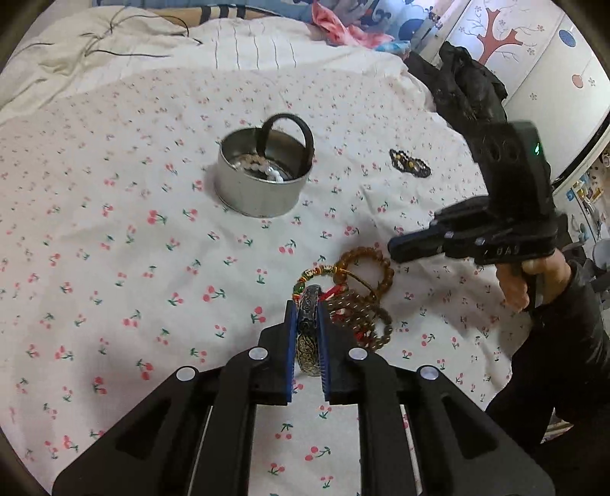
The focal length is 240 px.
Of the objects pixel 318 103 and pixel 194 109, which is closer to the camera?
pixel 194 109

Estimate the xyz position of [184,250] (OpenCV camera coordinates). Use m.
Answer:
(-0.101, 0.001, 0.182)

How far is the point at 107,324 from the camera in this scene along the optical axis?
130mm

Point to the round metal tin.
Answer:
(263, 176)

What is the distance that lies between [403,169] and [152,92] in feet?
1.547

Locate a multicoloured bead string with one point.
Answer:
(320, 273)

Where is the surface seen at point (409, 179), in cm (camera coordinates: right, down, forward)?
(18.1, -11.8, 35.9)

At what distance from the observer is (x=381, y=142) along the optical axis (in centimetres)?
39.5

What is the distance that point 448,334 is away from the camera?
216 mm

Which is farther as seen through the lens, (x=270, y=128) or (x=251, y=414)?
(x=270, y=128)

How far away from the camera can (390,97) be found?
564 millimetres

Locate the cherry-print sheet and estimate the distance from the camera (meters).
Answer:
[114,237], 0.162 meters

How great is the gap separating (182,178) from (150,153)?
0.058m

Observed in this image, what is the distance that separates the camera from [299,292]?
7.94 inches

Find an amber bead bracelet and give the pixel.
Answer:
(366, 267)

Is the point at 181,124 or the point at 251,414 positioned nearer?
the point at 251,414

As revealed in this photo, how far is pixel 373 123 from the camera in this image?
429 mm

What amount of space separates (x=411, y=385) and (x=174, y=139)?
1.076 feet

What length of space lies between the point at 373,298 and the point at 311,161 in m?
0.151

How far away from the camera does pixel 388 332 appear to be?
0.205 meters

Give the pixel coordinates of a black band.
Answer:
[286,141]

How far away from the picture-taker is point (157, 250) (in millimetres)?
172
